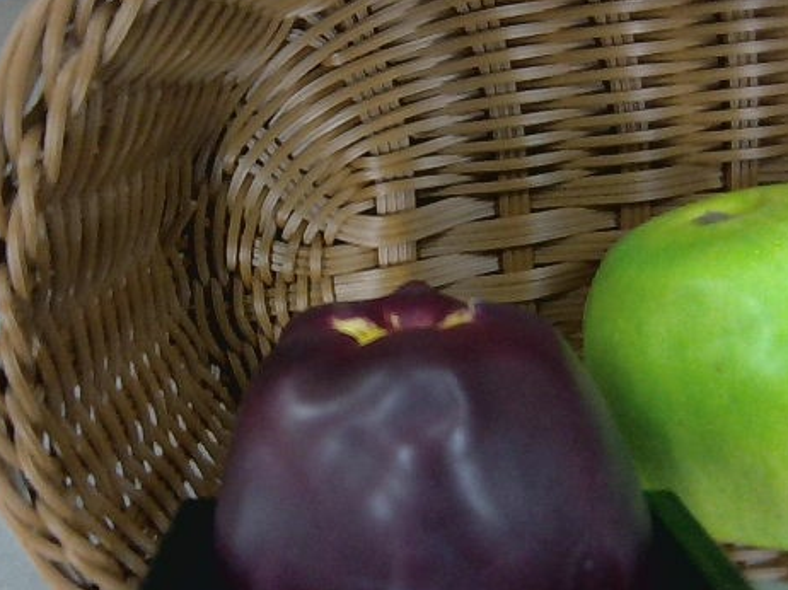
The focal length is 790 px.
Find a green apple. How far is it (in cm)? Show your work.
Position in the image: (746, 314)
Edge pixels: (745, 190), (745, 543)
Size in pixels = 543 - 190 = 353 px
Real size ~ 8.1 cm
Distance from the camera = focal length * real size / size in pixels = 790 * 8.1 / 353 = 18.1 cm
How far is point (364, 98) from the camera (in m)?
0.208
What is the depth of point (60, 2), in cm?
14.1
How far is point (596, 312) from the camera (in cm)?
19.6
